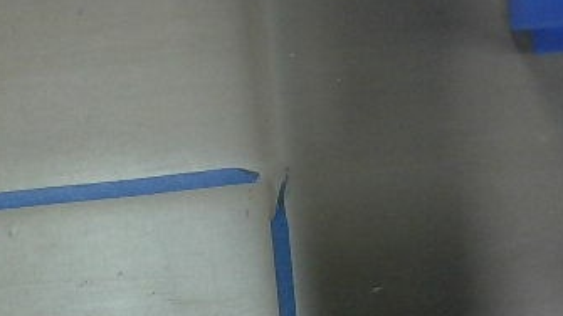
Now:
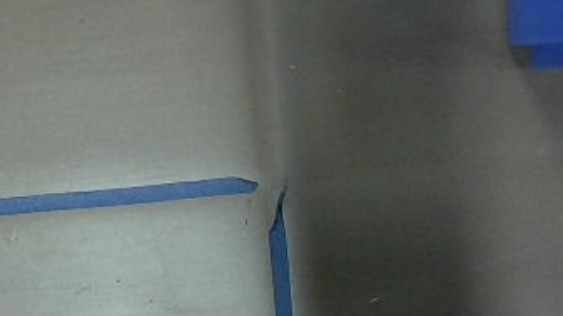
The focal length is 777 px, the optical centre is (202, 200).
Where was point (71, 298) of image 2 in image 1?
[73, 291]
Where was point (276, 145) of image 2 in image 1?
[277, 135]
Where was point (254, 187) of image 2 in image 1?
[255, 177]
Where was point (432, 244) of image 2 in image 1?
[435, 232]
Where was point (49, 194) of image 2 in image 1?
[50, 187]
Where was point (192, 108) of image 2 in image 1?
[192, 99]
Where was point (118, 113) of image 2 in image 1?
[118, 105]
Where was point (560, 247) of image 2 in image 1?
out of view
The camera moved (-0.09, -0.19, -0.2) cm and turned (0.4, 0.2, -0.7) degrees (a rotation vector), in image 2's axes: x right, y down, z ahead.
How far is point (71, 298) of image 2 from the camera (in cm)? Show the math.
Match in image 1: (73, 291)
Lens distortion: small
With the camera's turn undone = (73, 291) rotated by (-0.4, -0.2, 0.7) degrees = (69, 295)
Disparity in y = 295 - 298 = -3 px, too small to triangulate
Depth ≈ 46.8 cm
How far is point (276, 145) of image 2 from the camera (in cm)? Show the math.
Match in image 1: (277, 135)
Lens distortion: small
With the camera's turn undone = (277, 135) rotated by (-0.4, -0.2, 0.7) degrees = (275, 141)
Disparity in y = 141 - 145 = -4 px, too small to triangulate
Depth ≈ 44.2 cm
